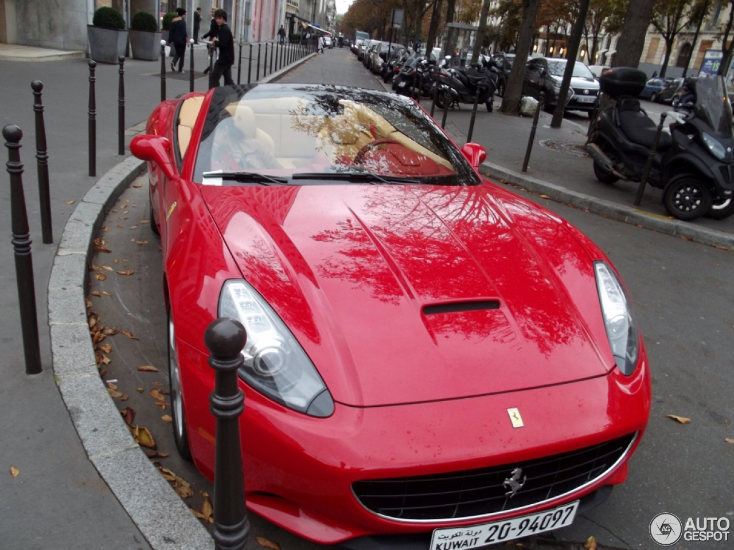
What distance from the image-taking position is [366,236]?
265 centimetres

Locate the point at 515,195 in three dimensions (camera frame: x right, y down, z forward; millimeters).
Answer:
(861, -465, 3594)

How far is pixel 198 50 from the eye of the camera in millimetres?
28031

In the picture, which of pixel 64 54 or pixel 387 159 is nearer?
pixel 387 159

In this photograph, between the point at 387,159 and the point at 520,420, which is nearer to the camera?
the point at 520,420

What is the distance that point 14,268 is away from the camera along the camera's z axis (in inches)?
149

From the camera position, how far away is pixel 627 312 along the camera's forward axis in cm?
256

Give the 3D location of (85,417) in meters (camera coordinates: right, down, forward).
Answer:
(-1.15, 0.59, 2.54)

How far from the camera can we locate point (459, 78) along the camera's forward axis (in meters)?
15.9

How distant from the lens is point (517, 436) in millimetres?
1908

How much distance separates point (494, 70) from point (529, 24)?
2802 millimetres

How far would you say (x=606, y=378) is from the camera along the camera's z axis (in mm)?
2189

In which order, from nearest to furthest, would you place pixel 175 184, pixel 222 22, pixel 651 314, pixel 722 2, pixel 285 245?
1. pixel 285 245
2. pixel 175 184
3. pixel 651 314
4. pixel 222 22
5. pixel 722 2

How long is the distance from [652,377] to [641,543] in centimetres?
144

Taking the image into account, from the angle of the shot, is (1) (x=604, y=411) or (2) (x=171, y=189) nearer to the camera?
(1) (x=604, y=411)

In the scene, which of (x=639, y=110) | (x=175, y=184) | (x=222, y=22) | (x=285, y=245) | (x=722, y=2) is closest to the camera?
(x=285, y=245)

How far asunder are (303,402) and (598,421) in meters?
0.97

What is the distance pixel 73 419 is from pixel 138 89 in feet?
35.6

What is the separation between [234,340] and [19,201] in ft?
6.07

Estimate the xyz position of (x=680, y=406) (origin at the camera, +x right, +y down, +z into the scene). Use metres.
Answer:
(1.68, 0.71, 3.31)

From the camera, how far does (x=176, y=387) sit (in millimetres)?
2488

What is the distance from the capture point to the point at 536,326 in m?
2.29

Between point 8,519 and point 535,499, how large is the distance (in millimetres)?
1724
